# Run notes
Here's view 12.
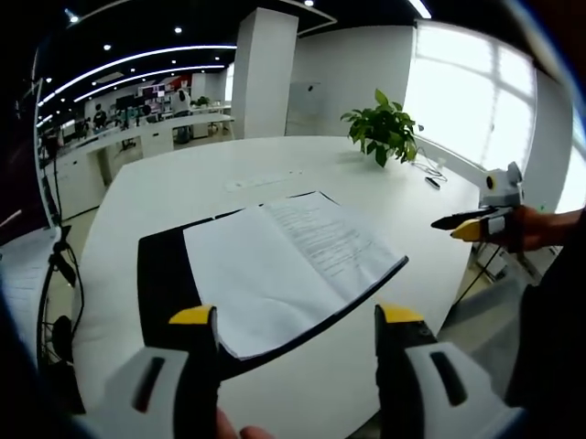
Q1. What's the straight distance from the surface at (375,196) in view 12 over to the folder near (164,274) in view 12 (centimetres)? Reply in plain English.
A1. In the real scene, the surface at (375,196) in view 12 and the folder near (164,274) in view 12 are separated by 61.4 centimetres, point to point.

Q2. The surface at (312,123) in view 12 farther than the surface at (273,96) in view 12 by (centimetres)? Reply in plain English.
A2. The camera's distance to the surface at (312,123) in view 12 is greater than its distance to the surface at (273,96) in view 12 by 65.6 centimetres.

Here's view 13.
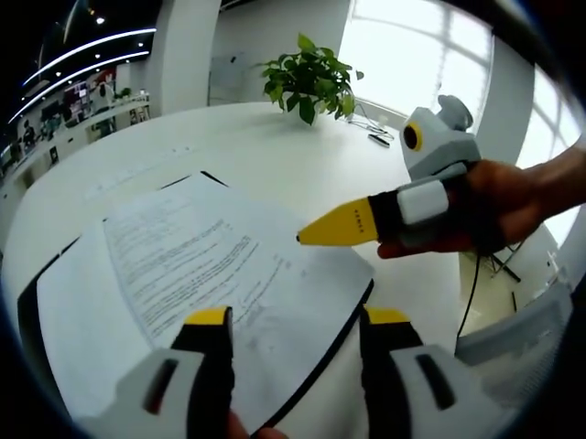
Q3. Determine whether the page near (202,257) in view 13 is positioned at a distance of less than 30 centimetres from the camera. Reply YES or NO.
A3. YES

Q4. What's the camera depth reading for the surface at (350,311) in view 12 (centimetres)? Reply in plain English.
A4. The range from the camera to the surface at (350,311) in view 12 is 26.0 centimetres.

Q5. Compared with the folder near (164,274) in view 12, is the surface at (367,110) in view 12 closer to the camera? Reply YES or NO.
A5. NO

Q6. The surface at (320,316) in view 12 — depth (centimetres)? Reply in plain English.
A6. The depth at the surface at (320,316) in view 12 is 24.2 centimetres.

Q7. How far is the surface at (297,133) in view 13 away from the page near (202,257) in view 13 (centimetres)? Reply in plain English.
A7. distance from the surface at (297,133) in view 13 to the page near (202,257) in view 13 is roughly 51.9 centimetres

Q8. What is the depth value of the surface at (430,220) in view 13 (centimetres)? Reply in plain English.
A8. From the lens, the surface at (430,220) in view 13 is about 10.9 centimetres away.

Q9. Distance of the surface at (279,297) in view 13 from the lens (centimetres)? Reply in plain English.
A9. Looking through the camera, the surface at (279,297) in view 13 is about 15.3 centimetres away.

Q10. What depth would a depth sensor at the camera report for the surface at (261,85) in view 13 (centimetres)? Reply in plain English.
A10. The surface at (261,85) in view 13 lies at roughly 227.3 centimetres from the camera.

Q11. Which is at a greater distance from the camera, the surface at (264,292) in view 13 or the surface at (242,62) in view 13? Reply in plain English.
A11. For the surface at (264,292) in view 13 versus the surface at (242,62) in view 13, the deeper object is the surface at (242,62) in view 13.

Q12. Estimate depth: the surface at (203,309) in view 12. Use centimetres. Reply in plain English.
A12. The depth of the surface at (203,309) in view 12 is 9.1 centimetres.

